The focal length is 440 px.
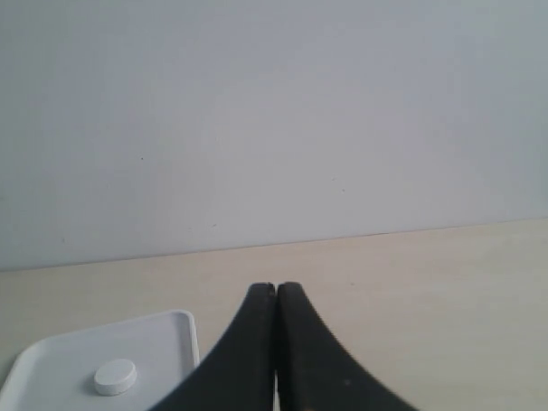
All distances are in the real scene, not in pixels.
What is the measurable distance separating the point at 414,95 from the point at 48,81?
0.520 metres

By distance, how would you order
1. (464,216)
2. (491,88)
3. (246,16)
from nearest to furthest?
(246,16) → (491,88) → (464,216)

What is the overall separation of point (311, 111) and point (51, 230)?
0.451 m

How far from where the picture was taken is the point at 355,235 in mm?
740

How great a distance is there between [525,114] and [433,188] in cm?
16.8

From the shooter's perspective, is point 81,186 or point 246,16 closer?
point 246,16

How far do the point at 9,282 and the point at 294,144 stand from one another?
0.491m

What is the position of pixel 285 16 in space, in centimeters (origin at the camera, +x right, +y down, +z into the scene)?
(1.5, -25.5, 59.7)

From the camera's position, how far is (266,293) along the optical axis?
0.358 ft

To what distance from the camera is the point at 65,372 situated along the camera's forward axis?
0.484 metres

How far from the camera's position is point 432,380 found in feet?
1.409

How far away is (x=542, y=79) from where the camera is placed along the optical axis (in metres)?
0.647

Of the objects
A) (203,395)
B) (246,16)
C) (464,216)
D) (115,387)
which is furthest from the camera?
(464,216)

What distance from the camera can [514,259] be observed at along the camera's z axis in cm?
63.1

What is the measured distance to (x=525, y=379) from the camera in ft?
1.384

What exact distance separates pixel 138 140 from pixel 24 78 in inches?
6.73

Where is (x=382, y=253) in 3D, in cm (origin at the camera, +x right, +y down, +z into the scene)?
(16.5, 7.2, 67.9)

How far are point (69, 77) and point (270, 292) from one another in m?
0.616

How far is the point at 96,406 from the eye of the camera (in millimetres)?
434

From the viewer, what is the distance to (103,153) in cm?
66.7

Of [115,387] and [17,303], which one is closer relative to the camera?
[115,387]

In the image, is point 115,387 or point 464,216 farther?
point 464,216

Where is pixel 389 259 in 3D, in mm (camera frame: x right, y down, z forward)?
(169, 79, 659)
